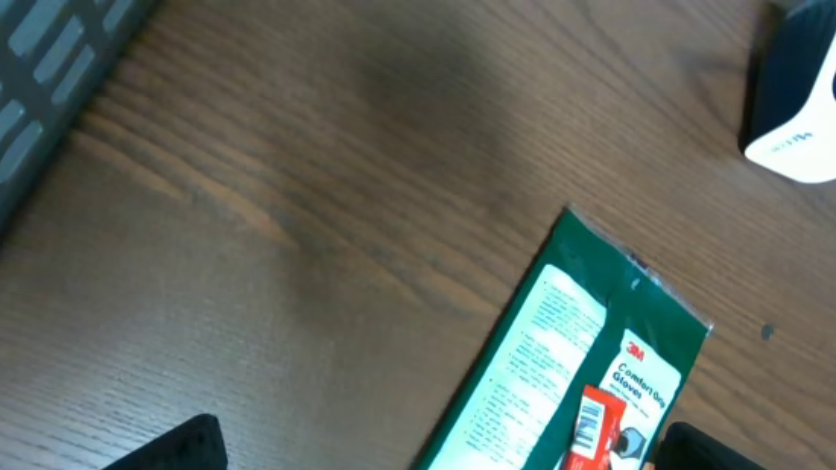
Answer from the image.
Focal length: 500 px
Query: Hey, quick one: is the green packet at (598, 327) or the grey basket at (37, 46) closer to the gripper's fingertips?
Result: the grey basket
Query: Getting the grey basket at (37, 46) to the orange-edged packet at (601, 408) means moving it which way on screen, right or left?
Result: right
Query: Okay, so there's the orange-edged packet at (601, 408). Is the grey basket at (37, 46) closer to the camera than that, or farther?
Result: closer
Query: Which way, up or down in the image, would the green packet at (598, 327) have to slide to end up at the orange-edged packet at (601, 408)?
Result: down
